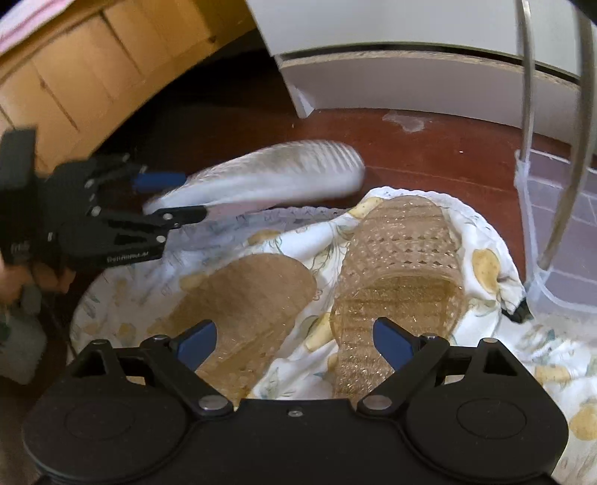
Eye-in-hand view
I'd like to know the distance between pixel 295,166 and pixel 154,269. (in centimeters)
roughly 21.0 cm
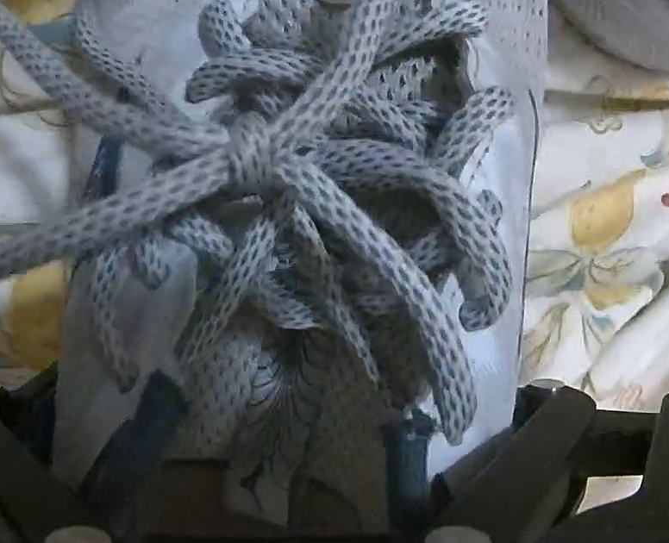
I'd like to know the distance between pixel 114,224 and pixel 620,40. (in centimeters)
roughly 16.9 cm
